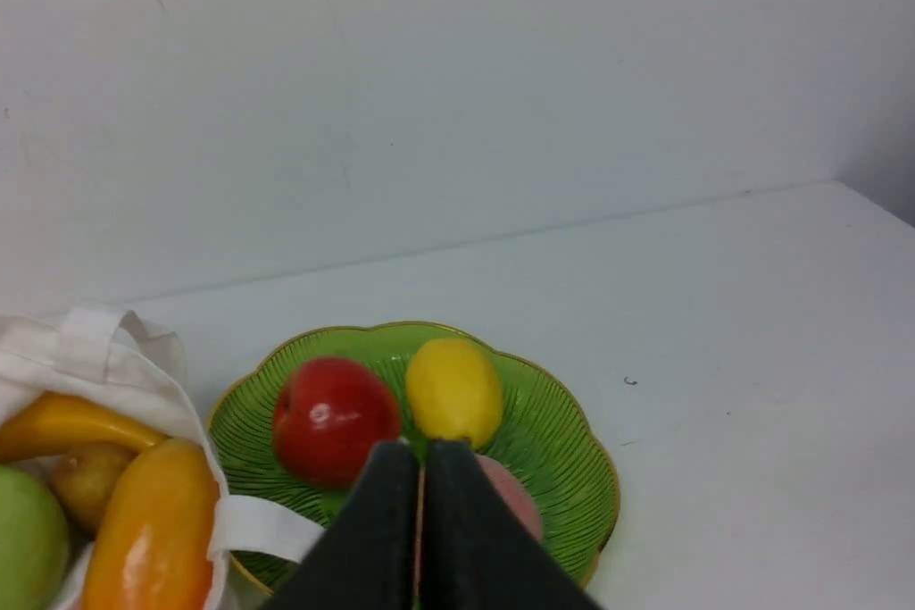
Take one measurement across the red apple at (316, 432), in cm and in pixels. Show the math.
Actual span ≈ 7.5 cm
Edges: (284, 466), (374, 374)
Span in pixels = √((374 − 284)² + (466 − 374)²) = 129 px
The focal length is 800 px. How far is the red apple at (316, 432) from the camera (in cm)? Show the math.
Depth = focal length × actual span / span in pixels = 800 × 7.5 / 129 = 46.5 cm
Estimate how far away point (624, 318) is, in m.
0.713
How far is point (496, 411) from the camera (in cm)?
53.5
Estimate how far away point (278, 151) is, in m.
0.632
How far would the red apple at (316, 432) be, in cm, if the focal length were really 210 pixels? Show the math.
Depth = focal length × actual span / span in pixels = 210 × 7.5 / 129 = 12.2 cm
